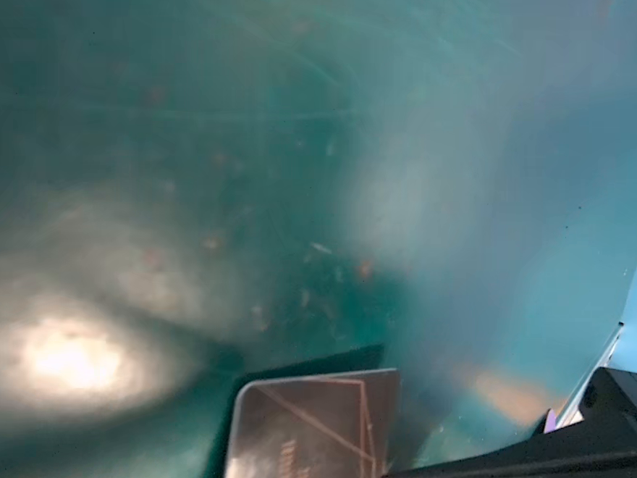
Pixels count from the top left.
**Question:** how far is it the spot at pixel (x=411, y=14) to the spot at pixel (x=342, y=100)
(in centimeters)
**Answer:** Approximately 2 centimeters.

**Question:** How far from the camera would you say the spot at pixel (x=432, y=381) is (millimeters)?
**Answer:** Approximately 158 millimeters.

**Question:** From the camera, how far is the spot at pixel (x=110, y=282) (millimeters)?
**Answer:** Approximately 61 millimeters.

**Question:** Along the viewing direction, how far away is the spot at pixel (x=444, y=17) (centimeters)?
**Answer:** Approximately 10 centimeters.

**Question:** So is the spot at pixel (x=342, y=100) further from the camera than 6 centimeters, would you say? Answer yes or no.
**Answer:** Yes.

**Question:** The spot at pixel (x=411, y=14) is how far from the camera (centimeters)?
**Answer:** Approximately 9 centimeters.

